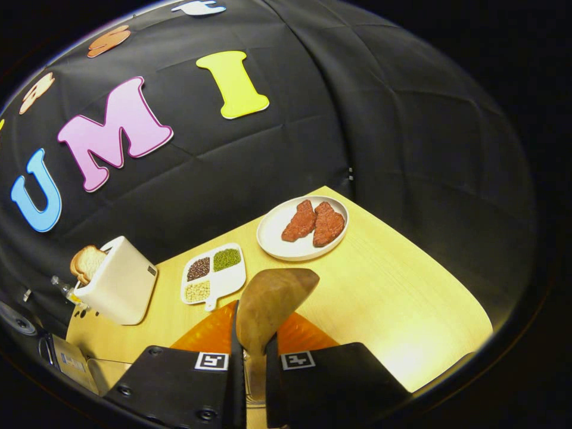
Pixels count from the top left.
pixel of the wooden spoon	(274, 298)
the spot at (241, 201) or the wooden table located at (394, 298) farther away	spot at (241, 201)
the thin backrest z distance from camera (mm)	not in frame
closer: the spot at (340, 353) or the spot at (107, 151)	spot at (340, 353)
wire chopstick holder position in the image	not in view
